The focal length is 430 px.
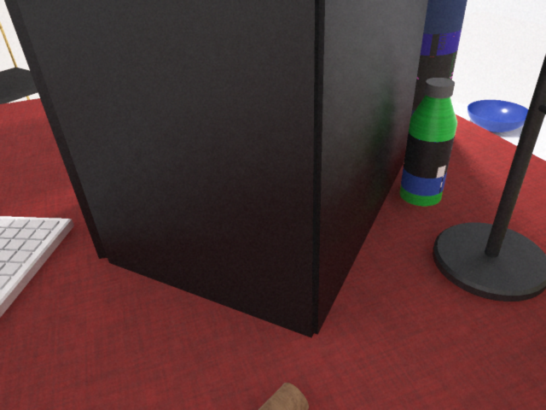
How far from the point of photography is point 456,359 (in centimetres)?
35.4

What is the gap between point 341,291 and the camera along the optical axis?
16.61 inches

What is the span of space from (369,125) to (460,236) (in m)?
0.175

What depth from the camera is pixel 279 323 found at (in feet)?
1.274

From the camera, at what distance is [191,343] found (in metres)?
0.379

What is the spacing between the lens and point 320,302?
363mm

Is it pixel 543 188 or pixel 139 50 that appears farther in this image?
pixel 543 188

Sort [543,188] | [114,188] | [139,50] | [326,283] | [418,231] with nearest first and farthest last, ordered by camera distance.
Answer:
[139,50] < [326,283] < [114,188] < [418,231] < [543,188]

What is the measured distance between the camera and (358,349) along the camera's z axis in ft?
1.201

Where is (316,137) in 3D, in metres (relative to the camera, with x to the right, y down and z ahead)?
(0.028, -0.043, 0.273)

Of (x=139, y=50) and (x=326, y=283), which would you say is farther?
(x=326, y=283)

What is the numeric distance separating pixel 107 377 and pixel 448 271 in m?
0.325

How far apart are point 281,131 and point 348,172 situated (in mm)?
96

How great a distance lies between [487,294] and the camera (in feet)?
1.310

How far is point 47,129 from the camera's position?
0.780m

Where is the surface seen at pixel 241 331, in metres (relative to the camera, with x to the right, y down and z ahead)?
(-0.029, 0.114, 0.387)

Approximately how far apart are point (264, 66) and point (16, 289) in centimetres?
35.0

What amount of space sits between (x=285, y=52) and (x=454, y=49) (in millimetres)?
484

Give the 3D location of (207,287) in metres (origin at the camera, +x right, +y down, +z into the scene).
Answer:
(-0.062, 0.079, 0.410)

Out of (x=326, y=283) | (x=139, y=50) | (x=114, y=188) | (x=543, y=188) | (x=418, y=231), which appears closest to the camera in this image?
(x=139, y=50)

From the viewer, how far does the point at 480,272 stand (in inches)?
16.33

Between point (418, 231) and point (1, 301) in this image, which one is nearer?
point (1, 301)

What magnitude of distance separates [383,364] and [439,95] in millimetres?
287
